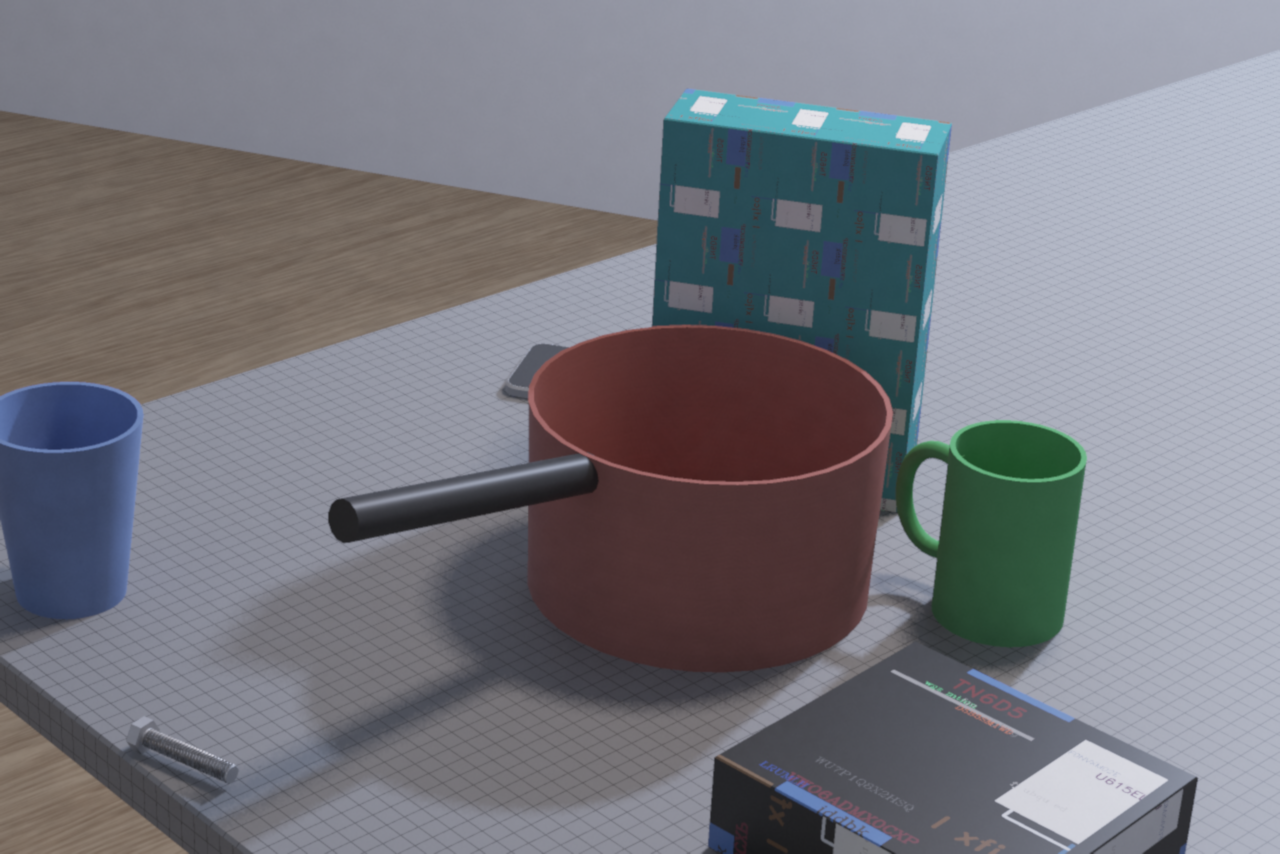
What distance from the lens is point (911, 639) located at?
1.440m

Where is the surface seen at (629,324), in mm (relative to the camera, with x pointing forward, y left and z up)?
(1802, 7, 71)

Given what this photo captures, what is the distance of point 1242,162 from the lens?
215.6cm

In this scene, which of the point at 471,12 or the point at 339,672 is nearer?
the point at 339,672

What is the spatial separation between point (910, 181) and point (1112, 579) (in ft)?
0.849

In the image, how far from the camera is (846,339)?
1.532 m

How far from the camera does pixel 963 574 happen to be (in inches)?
56.29

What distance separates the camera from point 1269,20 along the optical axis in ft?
11.912

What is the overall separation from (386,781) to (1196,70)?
2.655 metres

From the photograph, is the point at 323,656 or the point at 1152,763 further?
the point at 323,656

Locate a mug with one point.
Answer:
(1000, 529)

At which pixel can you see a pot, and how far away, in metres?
(678, 536), 1.361 metres

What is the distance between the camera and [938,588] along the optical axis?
1.454m

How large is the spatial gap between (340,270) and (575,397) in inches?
92.78

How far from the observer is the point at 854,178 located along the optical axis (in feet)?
4.883

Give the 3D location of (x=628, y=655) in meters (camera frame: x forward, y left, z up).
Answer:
(1.403, 0.006, -0.123)

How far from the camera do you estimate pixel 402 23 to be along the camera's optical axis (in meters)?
4.049

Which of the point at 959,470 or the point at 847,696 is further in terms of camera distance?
the point at 959,470

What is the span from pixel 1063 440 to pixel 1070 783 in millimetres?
273
